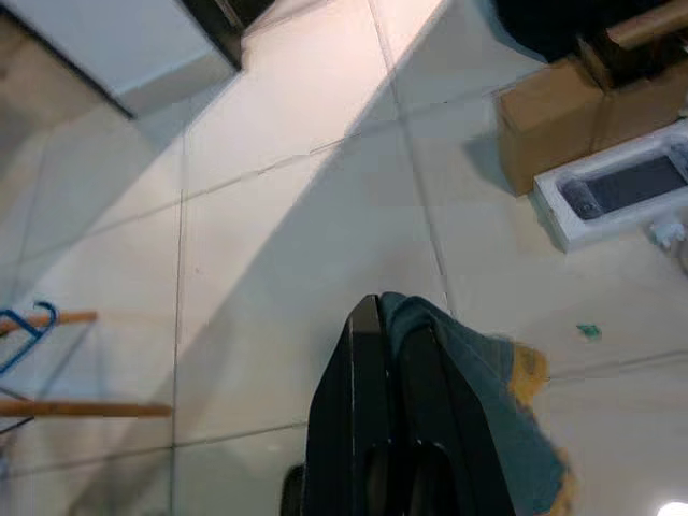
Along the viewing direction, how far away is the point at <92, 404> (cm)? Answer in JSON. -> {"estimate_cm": 75.6}
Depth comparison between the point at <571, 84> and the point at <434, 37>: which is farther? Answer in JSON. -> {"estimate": "point at <434, 37>"}
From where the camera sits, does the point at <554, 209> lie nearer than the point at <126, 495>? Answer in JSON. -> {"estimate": true}
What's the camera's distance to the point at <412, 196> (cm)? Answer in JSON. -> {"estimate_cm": 84.5}
